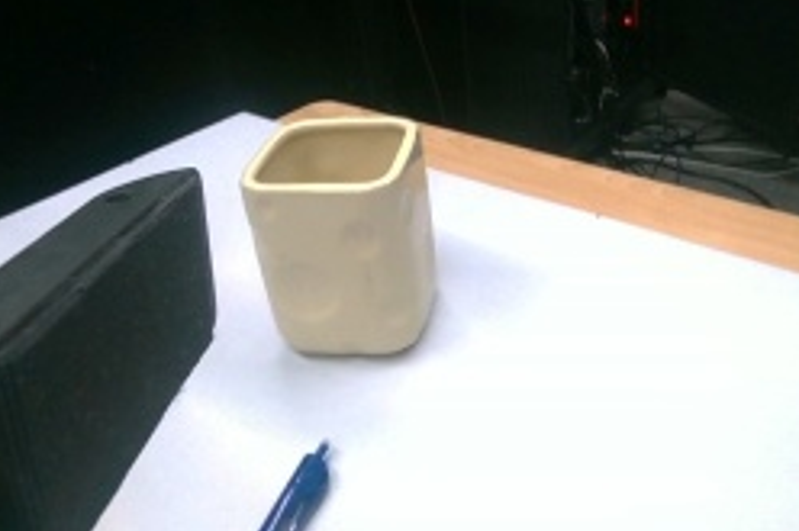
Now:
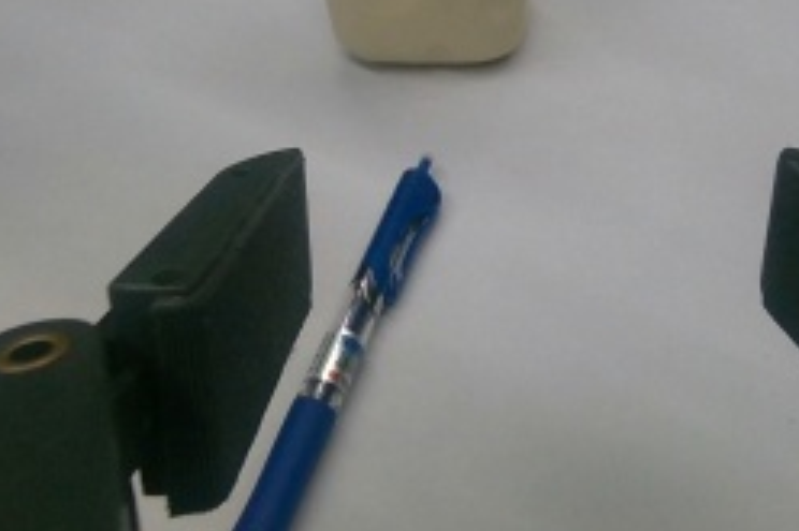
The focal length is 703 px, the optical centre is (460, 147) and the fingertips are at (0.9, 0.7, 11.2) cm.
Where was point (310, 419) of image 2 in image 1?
out of view
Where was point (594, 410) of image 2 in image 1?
out of view
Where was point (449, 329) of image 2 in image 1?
out of view
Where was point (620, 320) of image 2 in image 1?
out of view
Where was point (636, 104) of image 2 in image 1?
[498, 390]
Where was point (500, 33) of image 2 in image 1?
[398, 334]
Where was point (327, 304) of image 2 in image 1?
out of view
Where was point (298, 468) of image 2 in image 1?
out of view
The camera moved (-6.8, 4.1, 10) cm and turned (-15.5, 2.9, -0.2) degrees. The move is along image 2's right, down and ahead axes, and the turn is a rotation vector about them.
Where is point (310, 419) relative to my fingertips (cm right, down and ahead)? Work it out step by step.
Same point in image 1: out of view, so can't triangulate
Depth ≈ 16.9 cm
Right of the camera = (x - centre x) · depth / focal length = (310 - 460) · 16.9 / 703 = -3.6 cm
Down from the camera = (y - centre y) · depth / focal length = (419 - 147) · 16.9 / 703 = 6.5 cm
From the fingertips = (right, down, depth) - fingertips = (-3.6, 6.5, 16.9) - (0.9, 0.7, 11.2) = (-4.5, 5.8, 5.7) cm
Between the fingers? no
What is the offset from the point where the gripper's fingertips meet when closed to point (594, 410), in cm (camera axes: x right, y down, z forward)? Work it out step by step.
Same point in image 1: out of view, so can't triangulate
Depth ≈ 17.6 cm
Right of the camera = (x - centre x) · depth / focal length = (594 - 460) · 17.6 / 703 = 3.4 cm
Down from the camera = (y - centre y) · depth / focal length = (410 - 147) · 17.6 / 703 = 6.6 cm
From the fingertips = (right, down, depth) - fingertips = (3.4, 6.6, 17.6) - (0.9, 0.7, 11.2) = (2.5, 5.9, 6.4) cm
Between the fingers? no
